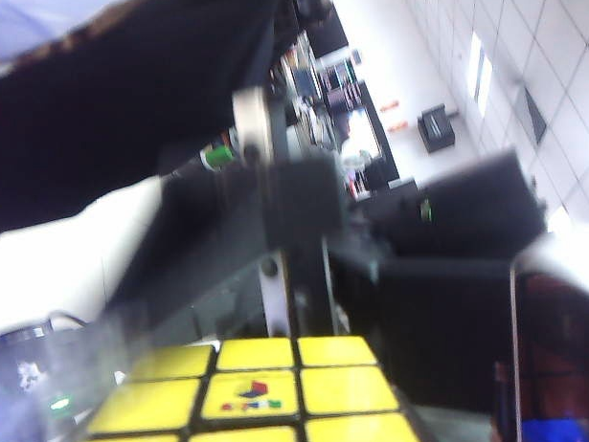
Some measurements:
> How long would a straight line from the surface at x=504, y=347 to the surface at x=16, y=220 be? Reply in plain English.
As the crow flies, the surface at x=504, y=347 to the surface at x=16, y=220 is 74.5 cm.
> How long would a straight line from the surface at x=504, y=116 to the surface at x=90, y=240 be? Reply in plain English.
As the crow flies, the surface at x=504, y=116 to the surface at x=90, y=240 is 326.8 cm.
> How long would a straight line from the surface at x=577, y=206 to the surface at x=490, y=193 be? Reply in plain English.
As the crow flies, the surface at x=577, y=206 to the surface at x=490, y=193 is 334.1 cm.
